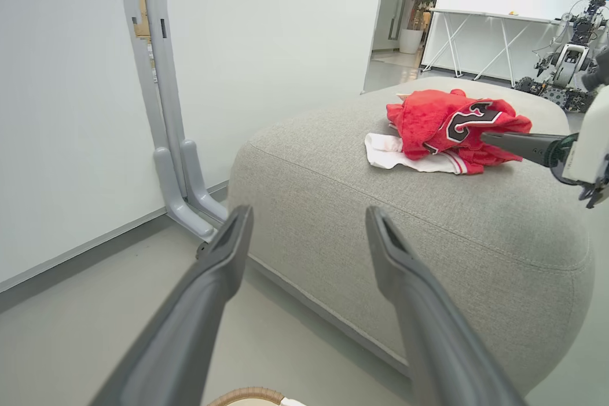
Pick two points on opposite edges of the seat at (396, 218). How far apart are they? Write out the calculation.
Actual size ≈ 51.7 cm
Edge pixels: (229, 188), (592, 255)
Size in the image = √((592 - 229)² + (255 - 188)²) = 369 px
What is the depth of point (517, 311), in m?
0.296
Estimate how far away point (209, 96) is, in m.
0.705
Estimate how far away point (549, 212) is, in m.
0.336
